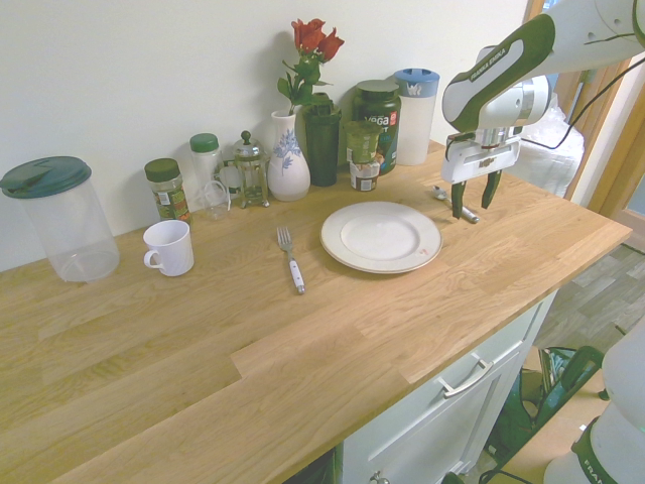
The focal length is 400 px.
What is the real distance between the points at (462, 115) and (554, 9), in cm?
19.6
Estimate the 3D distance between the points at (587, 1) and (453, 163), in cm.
36.6
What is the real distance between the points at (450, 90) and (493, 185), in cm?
30.6
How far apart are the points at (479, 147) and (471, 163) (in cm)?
3.5
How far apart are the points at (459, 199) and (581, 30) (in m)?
0.430
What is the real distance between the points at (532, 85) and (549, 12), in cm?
17.4
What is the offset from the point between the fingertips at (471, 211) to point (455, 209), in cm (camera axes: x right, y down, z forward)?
-4.6, -0.3, -2.6
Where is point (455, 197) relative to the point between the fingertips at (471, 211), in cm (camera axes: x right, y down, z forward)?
-5.3, -2.8, -4.5
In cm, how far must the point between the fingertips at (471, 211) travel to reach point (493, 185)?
7.5
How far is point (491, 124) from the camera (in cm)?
68.3
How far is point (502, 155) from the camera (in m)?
0.855
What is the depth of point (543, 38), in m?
0.494
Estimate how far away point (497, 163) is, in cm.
85.9
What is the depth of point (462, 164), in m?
0.810
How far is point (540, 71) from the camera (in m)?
0.527
